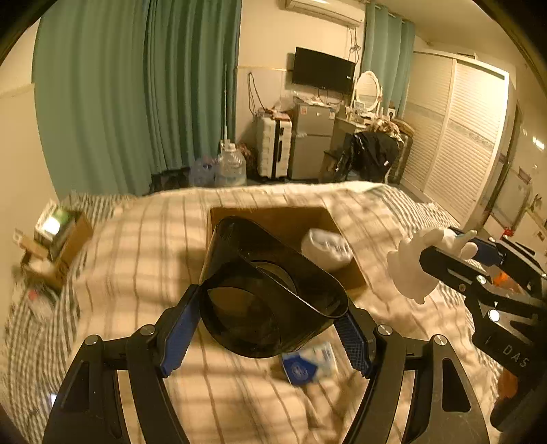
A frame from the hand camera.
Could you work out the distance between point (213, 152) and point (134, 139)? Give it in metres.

0.927m.

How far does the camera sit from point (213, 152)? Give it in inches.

84.9in.

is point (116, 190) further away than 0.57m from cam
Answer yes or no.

Yes.

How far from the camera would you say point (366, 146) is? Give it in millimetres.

1253mm.

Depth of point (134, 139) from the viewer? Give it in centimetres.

141.6cm.

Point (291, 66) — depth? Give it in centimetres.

165.5cm.

